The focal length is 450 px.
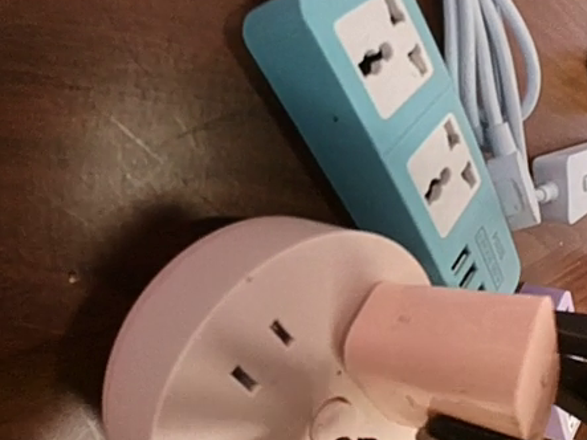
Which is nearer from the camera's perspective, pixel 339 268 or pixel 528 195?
pixel 339 268

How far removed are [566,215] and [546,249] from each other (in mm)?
49

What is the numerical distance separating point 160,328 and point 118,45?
7.9 centimetres

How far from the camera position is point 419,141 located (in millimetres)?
140

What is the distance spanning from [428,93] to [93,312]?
12.5 centimetres

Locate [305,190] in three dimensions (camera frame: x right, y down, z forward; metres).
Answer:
(0.004, -0.010, 0.153)

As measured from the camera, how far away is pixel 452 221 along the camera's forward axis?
154 mm

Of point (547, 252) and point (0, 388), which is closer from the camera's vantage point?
point (0, 388)

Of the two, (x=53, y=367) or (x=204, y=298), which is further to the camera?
(x=53, y=367)

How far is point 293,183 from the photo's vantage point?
15.0 centimetres

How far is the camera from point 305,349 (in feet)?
0.311

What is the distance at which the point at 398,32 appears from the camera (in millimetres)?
132

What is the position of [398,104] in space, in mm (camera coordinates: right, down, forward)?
(32, -36, 133)

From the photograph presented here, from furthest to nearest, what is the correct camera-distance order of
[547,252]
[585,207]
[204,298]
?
[547,252] > [585,207] > [204,298]

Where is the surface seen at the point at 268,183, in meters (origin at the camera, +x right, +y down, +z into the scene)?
(-0.008, -0.012, 0.144)

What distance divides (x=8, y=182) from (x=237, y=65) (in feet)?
0.251

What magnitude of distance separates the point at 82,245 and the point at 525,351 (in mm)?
109

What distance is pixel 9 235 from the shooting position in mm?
100

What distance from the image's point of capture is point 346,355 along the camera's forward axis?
0.329ft

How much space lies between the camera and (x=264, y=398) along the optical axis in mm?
89

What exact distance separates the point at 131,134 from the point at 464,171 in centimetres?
11.9

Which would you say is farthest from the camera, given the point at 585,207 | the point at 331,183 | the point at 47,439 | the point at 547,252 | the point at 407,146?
the point at 547,252

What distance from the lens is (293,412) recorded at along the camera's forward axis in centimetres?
9.4
